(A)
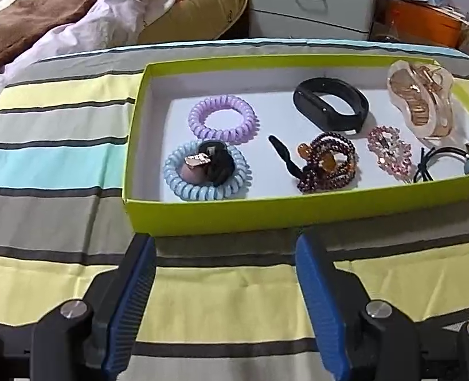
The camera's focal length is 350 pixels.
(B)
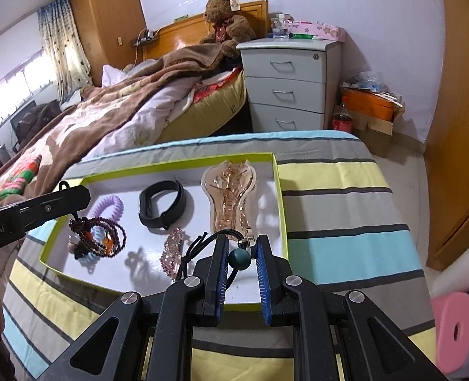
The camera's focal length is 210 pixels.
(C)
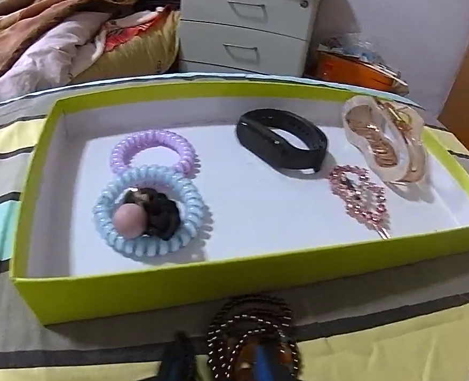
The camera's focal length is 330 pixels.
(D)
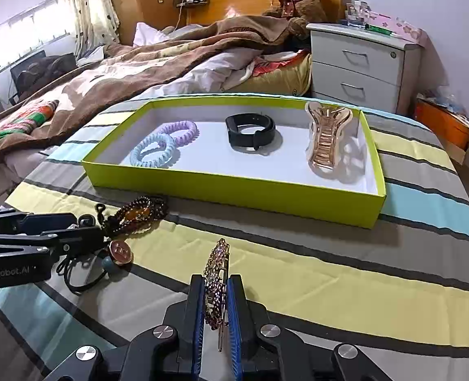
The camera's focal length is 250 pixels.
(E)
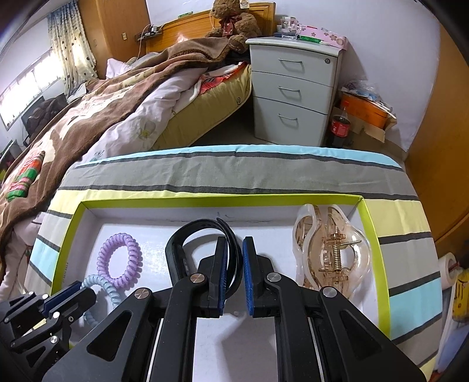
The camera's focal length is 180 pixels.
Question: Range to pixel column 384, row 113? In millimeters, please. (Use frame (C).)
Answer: 214 millimetres

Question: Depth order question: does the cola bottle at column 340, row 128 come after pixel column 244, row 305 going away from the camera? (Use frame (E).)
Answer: yes

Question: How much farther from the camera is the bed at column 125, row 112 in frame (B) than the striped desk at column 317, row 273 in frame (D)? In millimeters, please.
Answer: 569 millimetres

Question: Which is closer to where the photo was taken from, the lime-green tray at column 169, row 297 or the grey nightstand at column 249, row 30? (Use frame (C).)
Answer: the lime-green tray

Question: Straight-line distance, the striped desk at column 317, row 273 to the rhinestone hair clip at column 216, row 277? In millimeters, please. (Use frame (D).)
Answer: 70 millimetres

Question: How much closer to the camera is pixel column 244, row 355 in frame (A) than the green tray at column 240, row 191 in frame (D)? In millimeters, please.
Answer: 25 millimetres

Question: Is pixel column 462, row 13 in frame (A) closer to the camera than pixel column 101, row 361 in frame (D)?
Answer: no

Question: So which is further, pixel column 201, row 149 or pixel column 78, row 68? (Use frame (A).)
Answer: pixel column 78, row 68

